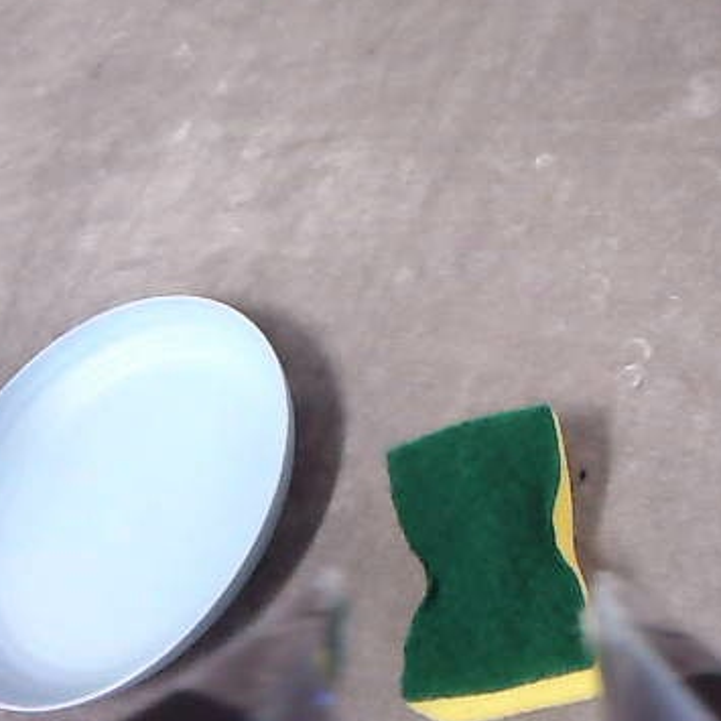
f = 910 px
Prompt: Is the sponge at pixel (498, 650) higher or lower than the gripper's aim point in the wrist camera, and by what distance, in millimeters? Format: JSON Count down as positive.
Response: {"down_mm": 100}

Prompt: How far apart are the jaw tips and the plate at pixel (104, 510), in millimeters? Format: JSON
Response: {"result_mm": 340}

Prompt: What advance is still needed to bring the fingertips level with the sponge, in millimeters? Format: JSON
Response: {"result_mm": 131}

Prompt: lateral delta fingertips to the sponge
(in millimeters) Format: JSON Count left as positive.
Response: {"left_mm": -9}

